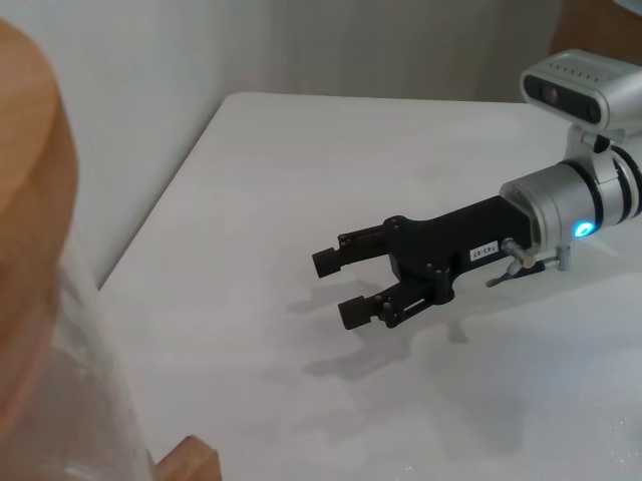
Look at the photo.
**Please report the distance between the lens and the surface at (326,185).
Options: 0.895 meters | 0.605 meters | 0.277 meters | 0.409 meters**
0.605 meters

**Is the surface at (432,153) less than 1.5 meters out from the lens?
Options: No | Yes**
Yes

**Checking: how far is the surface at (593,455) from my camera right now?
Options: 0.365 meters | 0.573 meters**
0.365 meters

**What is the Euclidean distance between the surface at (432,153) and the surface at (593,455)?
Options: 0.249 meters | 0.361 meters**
0.361 meters

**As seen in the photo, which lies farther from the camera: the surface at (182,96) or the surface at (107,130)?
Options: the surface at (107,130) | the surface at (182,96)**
the surface at (182,96)

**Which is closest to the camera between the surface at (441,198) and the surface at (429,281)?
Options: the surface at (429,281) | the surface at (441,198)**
the surface at (429,281)

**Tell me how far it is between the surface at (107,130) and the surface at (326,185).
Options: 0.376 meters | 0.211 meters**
0.211 meters

